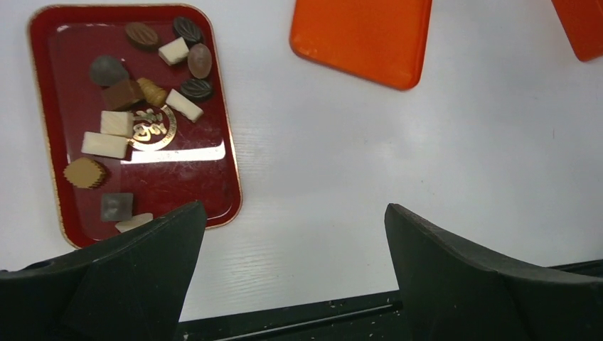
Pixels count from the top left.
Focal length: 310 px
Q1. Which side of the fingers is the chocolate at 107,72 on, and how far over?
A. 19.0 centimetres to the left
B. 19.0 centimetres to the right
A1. A

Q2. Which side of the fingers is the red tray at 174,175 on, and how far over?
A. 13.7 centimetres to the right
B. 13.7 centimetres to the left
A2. B

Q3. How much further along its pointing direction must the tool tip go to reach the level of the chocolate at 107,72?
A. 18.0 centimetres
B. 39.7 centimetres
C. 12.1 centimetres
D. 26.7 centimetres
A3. A

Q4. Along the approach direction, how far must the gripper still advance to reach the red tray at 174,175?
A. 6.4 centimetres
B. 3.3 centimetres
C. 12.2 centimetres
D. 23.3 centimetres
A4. C

